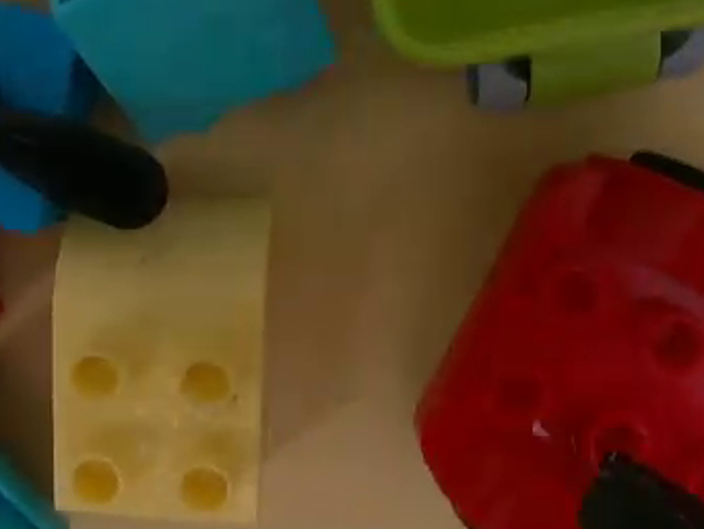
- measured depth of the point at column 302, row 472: 15 centimeters
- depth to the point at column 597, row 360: 12 centimeters
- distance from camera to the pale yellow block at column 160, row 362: 12 centimeters
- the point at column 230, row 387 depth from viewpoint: 12 centimeters
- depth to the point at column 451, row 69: 13 centimeters
